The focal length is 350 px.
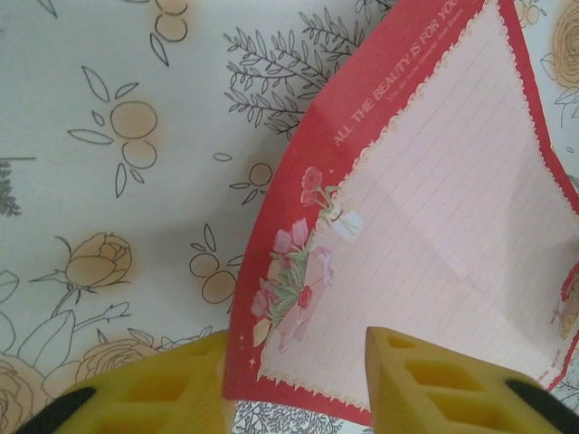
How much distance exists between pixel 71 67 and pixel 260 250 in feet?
0.247

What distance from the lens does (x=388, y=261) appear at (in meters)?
0.148

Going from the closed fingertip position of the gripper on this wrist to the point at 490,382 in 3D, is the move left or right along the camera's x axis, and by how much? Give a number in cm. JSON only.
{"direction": "right", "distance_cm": 3.4}

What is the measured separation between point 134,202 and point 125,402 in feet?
0.209

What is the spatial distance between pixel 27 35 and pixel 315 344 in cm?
13.4

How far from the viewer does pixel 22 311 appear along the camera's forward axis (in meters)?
0.102

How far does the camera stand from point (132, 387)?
68 millimetres

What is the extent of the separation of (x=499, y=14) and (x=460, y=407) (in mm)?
165

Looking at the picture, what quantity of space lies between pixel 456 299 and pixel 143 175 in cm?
15.4

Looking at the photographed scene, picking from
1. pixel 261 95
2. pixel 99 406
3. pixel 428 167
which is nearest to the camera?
pixel 99 406

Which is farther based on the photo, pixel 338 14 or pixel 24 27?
pixel 338 14

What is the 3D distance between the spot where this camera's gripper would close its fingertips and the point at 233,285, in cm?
4.2

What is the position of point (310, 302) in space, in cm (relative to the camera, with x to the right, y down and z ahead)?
(0.7, 3.2, 13.3)

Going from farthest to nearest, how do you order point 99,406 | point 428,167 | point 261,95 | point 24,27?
1. point 428,167
2. point 261,95
3. point 24,27
4. point 99,406

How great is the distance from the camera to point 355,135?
0.421ft

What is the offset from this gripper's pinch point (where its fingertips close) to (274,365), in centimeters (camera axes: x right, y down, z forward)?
(-0.9, 2.1, 3.8)

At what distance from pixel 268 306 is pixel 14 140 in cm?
8.8

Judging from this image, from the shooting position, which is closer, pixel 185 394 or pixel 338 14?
pixel 185 394

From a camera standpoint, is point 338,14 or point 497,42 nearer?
point 338,14

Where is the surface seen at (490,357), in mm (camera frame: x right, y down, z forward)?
(112, 79, 197)

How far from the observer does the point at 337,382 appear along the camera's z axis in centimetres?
15.1

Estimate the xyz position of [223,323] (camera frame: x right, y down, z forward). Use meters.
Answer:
(-0.025, 0.039, 0.128)

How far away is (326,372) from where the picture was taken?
0.478 ft

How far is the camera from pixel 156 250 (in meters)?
0.114

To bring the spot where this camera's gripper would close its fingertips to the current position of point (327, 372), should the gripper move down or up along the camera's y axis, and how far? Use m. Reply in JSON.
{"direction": "down", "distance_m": 0.030}

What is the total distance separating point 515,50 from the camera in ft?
0.526

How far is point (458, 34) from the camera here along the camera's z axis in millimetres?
143
